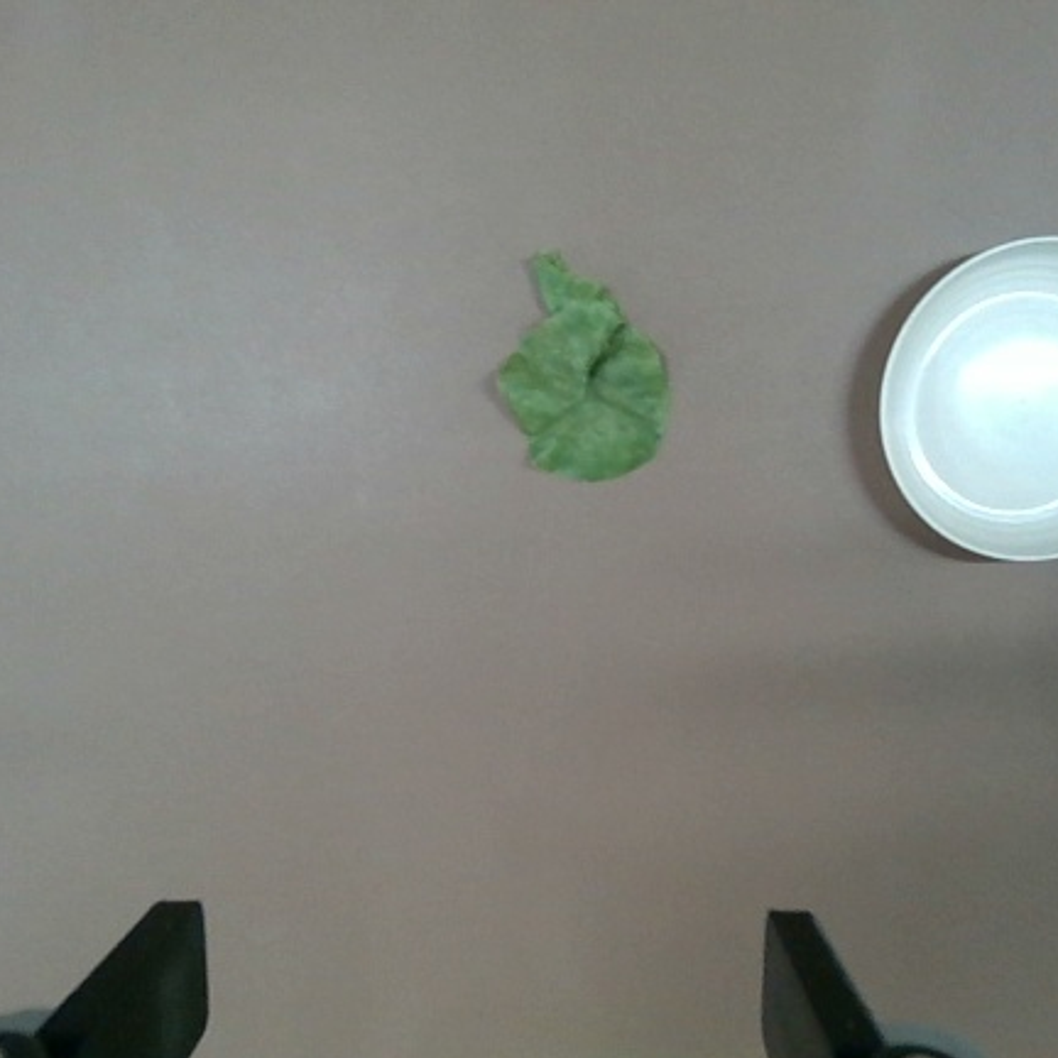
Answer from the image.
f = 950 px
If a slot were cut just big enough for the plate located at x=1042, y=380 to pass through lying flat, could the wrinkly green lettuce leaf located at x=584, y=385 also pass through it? yes
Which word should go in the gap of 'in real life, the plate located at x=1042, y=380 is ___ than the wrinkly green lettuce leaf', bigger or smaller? bigger
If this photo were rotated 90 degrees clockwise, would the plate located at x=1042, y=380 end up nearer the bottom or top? bottom
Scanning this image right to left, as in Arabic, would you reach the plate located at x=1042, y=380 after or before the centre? before
